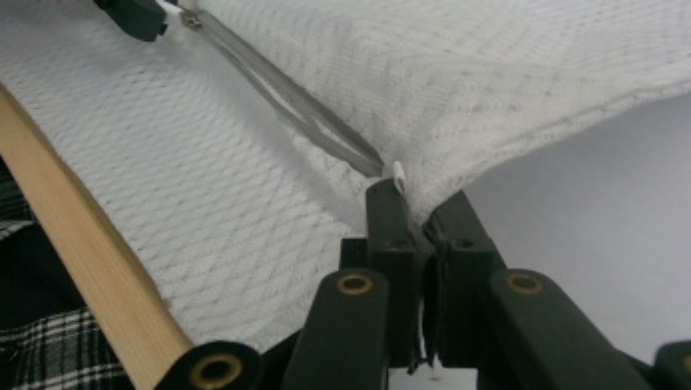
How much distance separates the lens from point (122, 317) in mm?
182

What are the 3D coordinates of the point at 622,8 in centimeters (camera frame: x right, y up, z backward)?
(13.2, 8.9, -19.6)

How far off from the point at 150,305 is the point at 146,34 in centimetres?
11.8

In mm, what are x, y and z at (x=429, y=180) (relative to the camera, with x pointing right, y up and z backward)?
(20, 4, -102)

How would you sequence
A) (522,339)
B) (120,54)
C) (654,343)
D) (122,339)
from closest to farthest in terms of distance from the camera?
(522,339)
(654,343)
(122,339)
(120,54)

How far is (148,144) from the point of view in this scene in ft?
0.671

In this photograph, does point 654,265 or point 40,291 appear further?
point 40,291

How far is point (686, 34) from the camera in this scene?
176mm

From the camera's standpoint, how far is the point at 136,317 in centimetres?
18.1

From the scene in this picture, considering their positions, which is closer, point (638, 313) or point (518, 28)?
point (638, 313)

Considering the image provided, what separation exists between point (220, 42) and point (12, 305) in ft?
0.630

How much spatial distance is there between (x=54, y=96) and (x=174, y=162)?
0.092 metres

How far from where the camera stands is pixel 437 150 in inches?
4.53

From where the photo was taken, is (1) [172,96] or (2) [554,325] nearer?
(2) [554,325]

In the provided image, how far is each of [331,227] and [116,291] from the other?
10.0 cm

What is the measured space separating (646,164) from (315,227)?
0.435 feet

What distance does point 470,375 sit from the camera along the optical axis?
0.140 meters

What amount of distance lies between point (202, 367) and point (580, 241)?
14.3cm

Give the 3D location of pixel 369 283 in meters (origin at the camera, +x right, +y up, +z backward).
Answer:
(0.004, -0.015, -0.072)

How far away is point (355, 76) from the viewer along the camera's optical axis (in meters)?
0.167

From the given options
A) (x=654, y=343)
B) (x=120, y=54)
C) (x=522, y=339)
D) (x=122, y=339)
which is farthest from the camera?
(x=120, y=54)

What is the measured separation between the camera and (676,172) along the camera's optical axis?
0.160 meters

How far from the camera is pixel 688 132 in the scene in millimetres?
167
